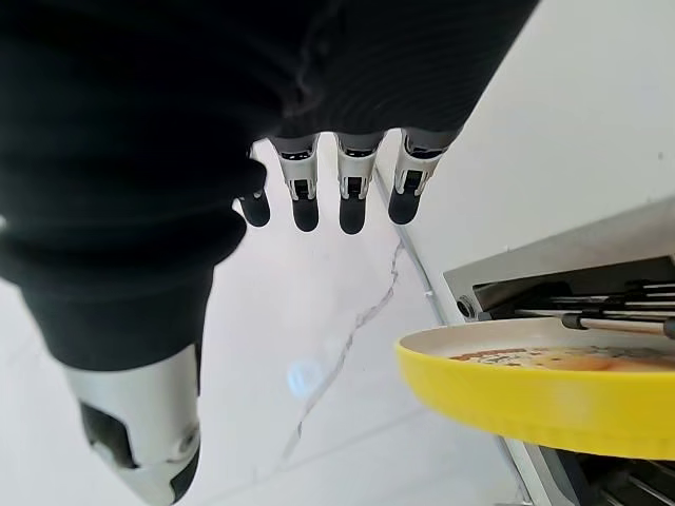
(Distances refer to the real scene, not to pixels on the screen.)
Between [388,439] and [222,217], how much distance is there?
0.533m

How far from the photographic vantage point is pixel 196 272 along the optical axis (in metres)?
0.059

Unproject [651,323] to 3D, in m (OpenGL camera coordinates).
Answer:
(0.158, -0.026, -0.158)

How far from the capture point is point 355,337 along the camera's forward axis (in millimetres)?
513

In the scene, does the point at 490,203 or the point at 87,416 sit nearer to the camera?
the point at 87,416

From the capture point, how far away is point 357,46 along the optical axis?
0.062 metres

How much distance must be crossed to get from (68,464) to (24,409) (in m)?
0.100

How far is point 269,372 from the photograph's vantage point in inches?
20.59

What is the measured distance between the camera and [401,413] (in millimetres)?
506

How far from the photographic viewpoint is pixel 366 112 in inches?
3.20

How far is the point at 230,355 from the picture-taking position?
0.525 metres

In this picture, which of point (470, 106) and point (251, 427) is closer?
point (470, 106)

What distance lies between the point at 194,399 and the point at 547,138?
0.695ft

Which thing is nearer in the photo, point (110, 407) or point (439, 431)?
point (110, 407)

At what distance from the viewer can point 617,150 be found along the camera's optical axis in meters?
0.144

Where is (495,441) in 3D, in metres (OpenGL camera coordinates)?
(0.256, -0.253, -0.493)

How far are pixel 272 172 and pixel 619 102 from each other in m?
0.449
